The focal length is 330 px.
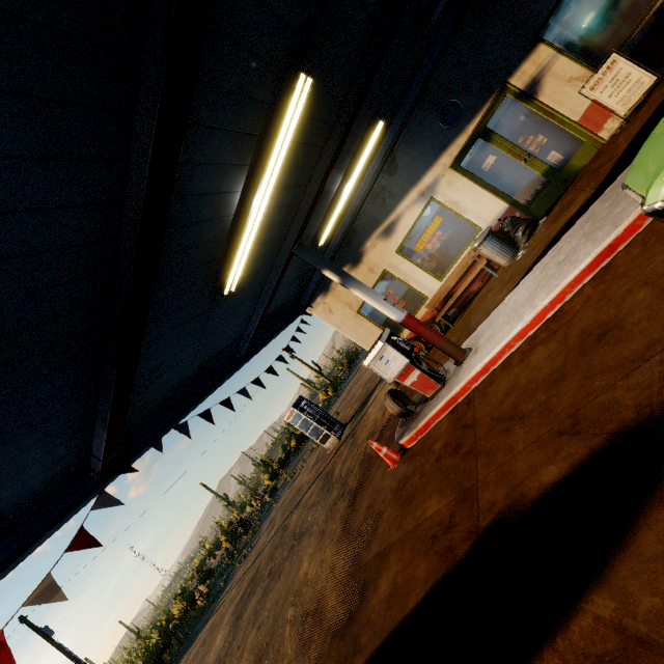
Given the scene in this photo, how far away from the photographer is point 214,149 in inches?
127

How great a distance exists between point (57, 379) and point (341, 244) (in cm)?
802

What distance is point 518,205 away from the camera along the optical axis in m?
8.20

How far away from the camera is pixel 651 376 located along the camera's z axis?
2.70 m

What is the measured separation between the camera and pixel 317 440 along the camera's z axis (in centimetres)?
1570

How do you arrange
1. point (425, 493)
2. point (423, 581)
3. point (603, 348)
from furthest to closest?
point (425, 493) → point (423, 581) → point (603, 348)

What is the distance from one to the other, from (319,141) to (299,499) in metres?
14.5

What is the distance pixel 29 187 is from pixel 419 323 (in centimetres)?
562

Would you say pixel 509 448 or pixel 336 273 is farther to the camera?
pixel 336 273

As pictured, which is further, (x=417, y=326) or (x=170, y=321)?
(x=417, y=326)

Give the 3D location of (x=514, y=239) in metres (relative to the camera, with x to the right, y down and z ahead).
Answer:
(4.44, -2.26, 8.09)

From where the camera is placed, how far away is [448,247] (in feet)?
29.9

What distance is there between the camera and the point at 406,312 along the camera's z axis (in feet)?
20.9

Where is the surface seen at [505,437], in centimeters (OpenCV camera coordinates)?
(211, 128, 402)

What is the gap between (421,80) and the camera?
24.9ft

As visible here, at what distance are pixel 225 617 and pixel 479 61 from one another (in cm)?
1943

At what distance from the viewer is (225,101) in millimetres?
2975

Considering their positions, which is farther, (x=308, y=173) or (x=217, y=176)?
(x=308, y=173)

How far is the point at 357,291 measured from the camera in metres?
6.42

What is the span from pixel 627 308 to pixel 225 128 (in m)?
4.47

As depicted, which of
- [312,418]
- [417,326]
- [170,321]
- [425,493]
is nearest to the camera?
[170,321]

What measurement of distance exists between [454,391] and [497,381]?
2.94ft

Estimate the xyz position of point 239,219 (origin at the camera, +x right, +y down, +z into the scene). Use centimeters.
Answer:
(-120, -146, 430)
